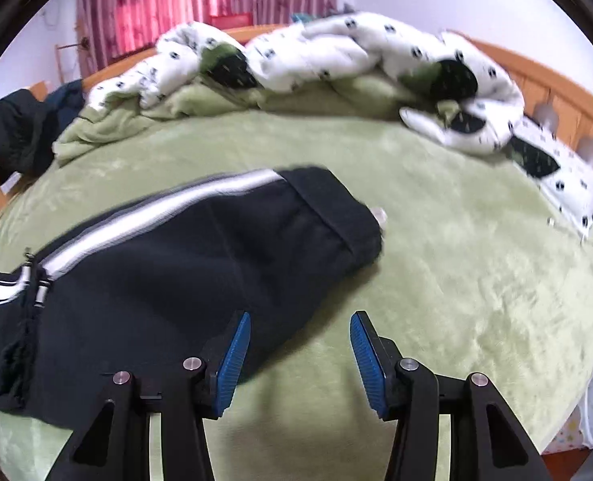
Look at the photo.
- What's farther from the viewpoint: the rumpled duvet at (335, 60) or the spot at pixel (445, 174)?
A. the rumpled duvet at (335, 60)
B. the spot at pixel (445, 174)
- A.
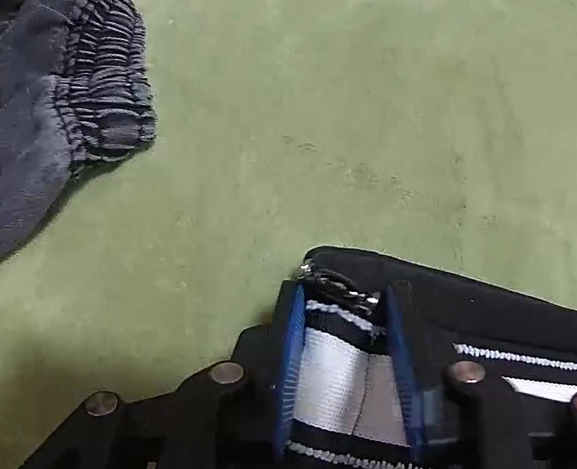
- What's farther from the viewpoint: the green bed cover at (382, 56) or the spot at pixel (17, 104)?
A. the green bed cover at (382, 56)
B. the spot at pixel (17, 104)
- A.
